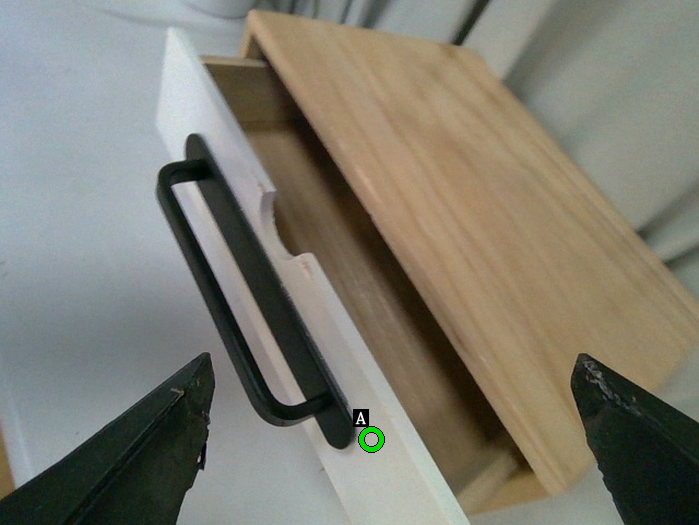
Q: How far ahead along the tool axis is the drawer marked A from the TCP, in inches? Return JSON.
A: {"result_in": 2.3}
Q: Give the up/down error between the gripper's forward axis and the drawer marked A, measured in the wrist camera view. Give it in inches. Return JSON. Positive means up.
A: {"up_in": -3.9}
